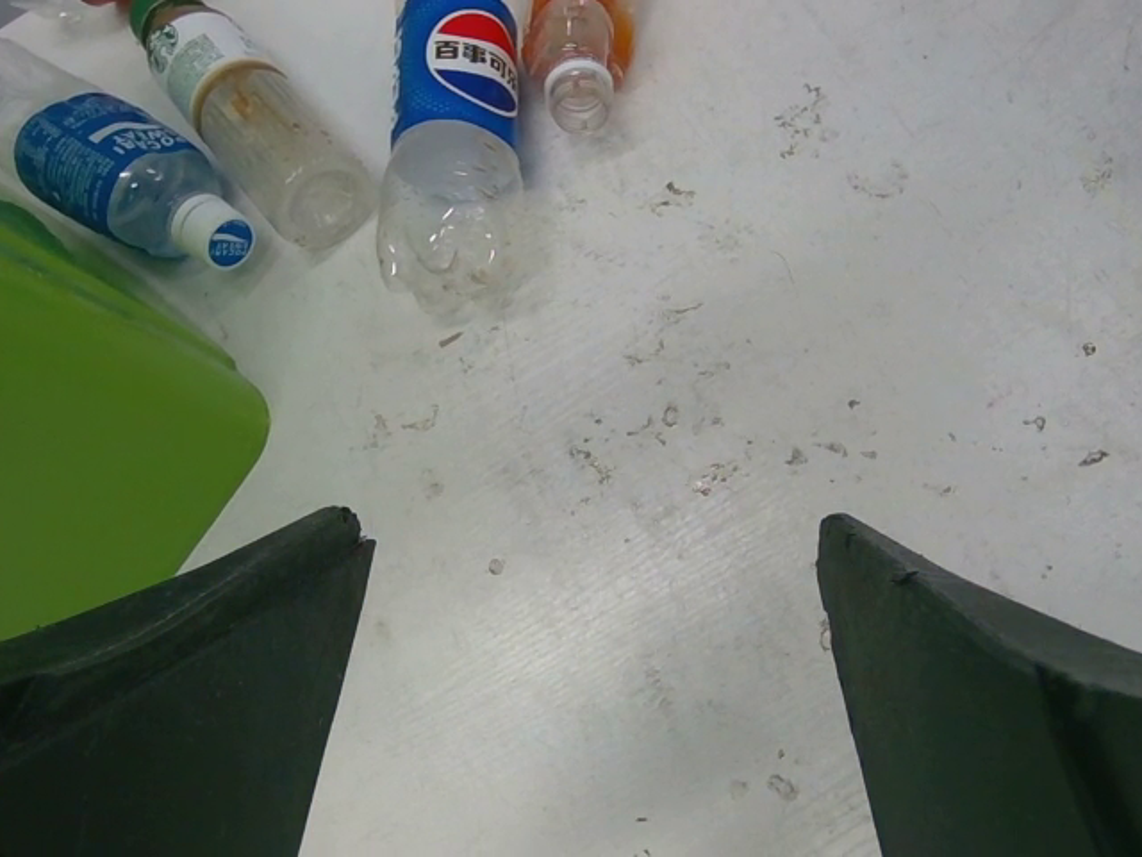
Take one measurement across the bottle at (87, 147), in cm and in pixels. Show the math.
Physical size ≈ 6.4 cm
Edges: (56, 208), (115, 96)
Apparent size = √((115 − 56)² + (208 − 96)²) = 127 px
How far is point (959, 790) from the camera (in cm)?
8.6
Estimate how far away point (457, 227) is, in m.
0.316
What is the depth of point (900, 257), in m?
0.331
